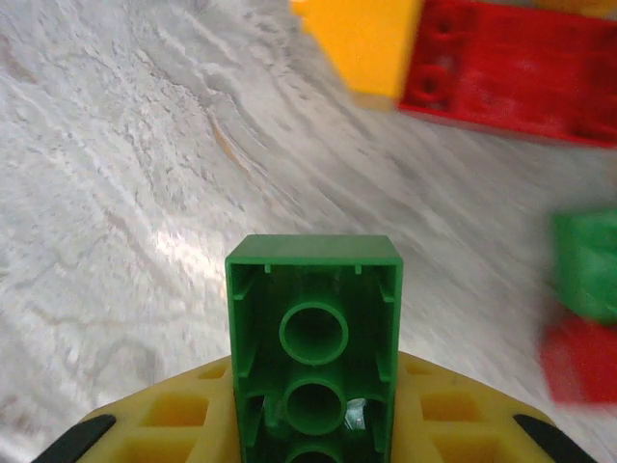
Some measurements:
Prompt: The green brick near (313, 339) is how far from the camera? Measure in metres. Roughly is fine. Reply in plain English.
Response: That's 0.07 metres.

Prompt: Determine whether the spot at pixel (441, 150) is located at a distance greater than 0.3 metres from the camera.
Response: no

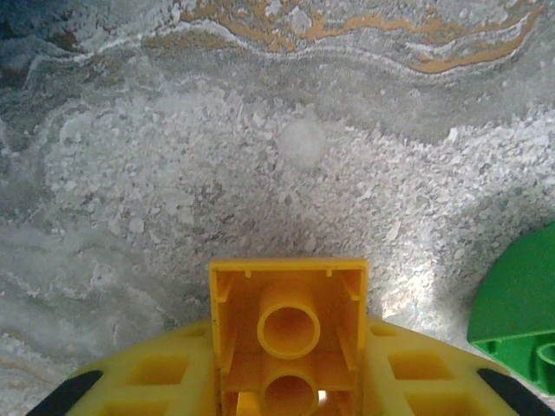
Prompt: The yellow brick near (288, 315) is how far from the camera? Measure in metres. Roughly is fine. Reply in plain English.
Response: That's 0.08 metres.

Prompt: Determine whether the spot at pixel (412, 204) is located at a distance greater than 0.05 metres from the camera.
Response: yes

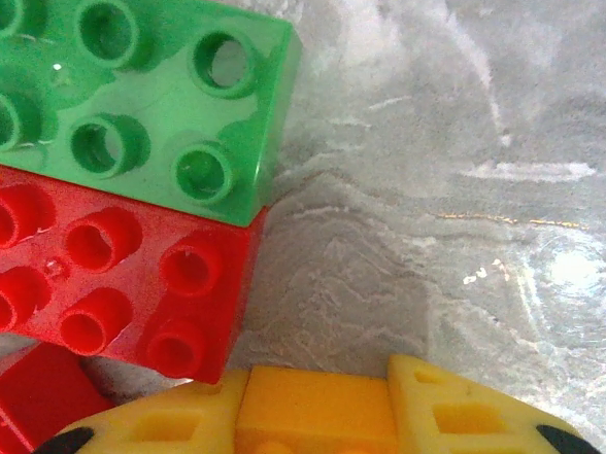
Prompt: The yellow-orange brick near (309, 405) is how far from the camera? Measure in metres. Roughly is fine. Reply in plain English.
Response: That's 0.08 metres.

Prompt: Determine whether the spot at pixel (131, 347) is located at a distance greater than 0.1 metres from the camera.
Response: no

